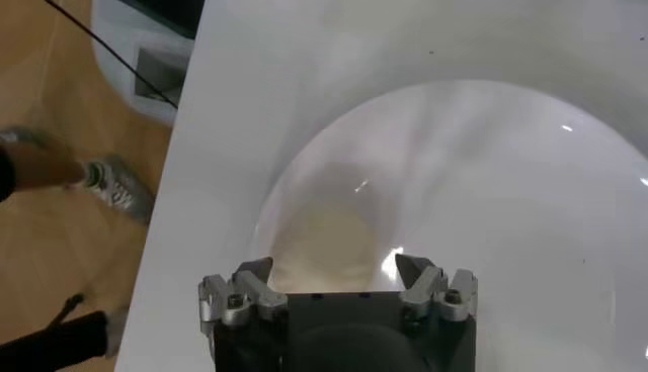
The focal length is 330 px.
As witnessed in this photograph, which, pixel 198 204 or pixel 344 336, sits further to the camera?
pixel 198 204

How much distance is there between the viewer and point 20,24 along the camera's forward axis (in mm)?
1169

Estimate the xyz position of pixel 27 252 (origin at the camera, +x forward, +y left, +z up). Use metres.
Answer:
(1.176, 1.063, -0.215)

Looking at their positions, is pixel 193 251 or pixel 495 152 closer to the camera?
pixel 495 152

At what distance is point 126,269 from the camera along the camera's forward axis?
112.6 centimetres

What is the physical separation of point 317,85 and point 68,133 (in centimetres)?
123.8

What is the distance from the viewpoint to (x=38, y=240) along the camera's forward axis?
3.842ft

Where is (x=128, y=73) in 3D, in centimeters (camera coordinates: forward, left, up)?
(86.6, 52.0, 31.1)

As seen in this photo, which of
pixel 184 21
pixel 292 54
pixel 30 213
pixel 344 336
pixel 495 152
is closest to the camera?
pixel 344 336

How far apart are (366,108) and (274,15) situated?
123 mm

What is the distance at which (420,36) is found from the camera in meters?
0.272

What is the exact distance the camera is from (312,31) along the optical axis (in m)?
0.283

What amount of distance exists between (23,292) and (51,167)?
1.870 ft

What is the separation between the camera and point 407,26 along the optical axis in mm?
273

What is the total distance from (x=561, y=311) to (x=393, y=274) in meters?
0.129

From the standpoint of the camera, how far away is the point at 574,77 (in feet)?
0.842

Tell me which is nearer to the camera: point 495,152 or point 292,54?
point 495,152

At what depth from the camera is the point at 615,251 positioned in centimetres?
24.1

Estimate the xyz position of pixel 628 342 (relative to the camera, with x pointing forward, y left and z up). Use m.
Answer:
(0.243, -0.221, -0.110)

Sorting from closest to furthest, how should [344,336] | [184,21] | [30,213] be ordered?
[344,336] → [184,21] → [30,213]

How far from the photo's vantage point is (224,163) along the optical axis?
293 millimetres

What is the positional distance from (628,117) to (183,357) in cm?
41.5

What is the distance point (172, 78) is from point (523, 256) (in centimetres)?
93.7
